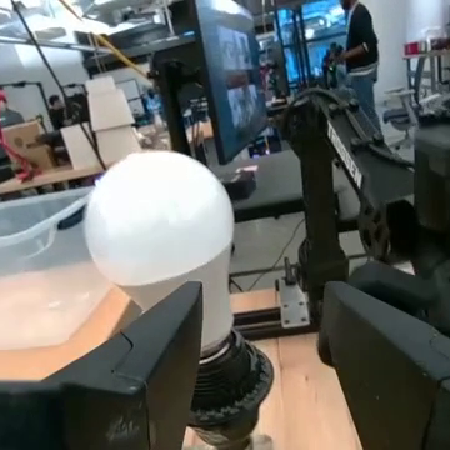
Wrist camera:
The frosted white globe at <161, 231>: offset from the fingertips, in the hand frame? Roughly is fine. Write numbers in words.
left: thirty-six millimetres, up: five millimetres, forward: forty-one millimetres
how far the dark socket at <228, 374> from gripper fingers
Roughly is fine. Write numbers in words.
ninety-four millimetres
